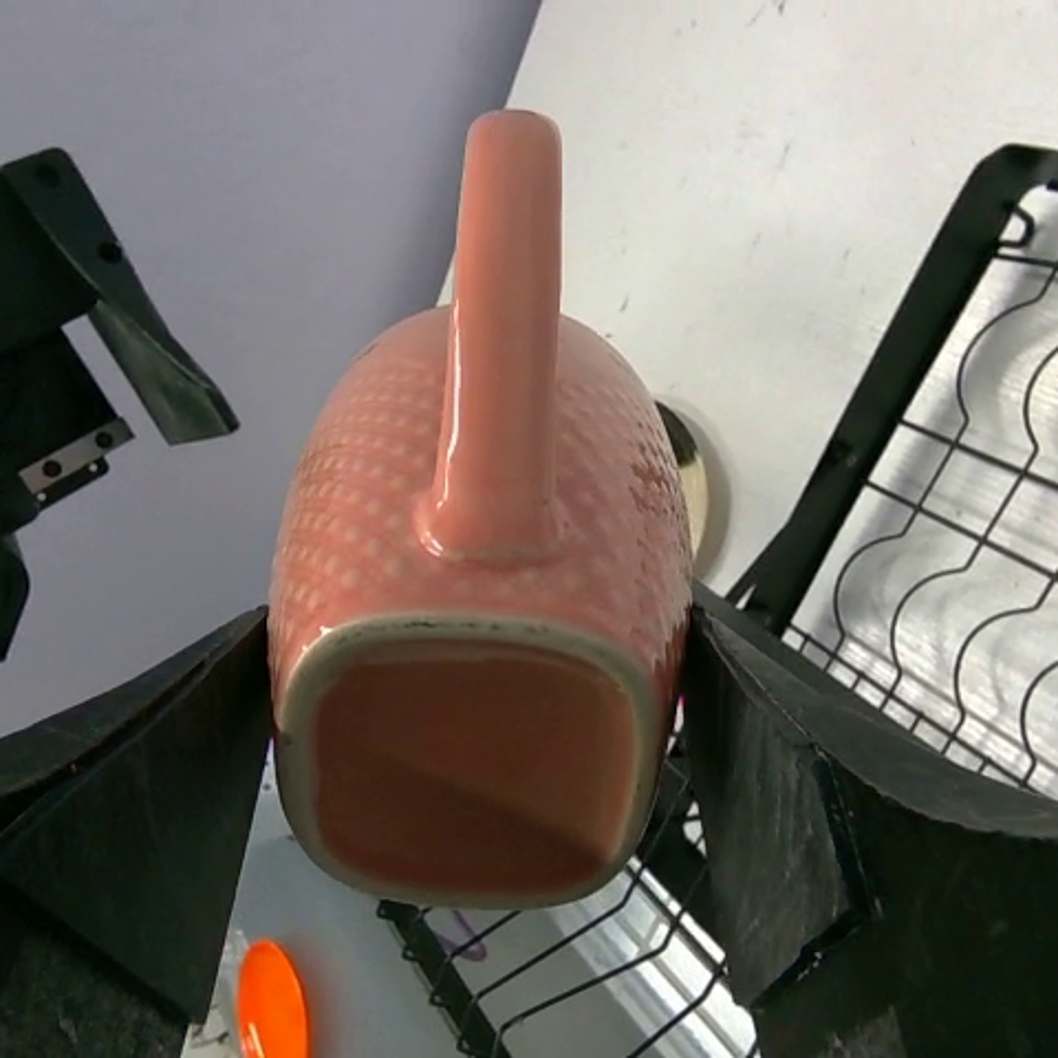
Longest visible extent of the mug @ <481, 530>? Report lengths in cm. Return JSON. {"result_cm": 11.6}
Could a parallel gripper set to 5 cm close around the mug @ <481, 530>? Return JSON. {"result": false}
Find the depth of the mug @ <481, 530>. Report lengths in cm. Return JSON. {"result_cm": 10.9}
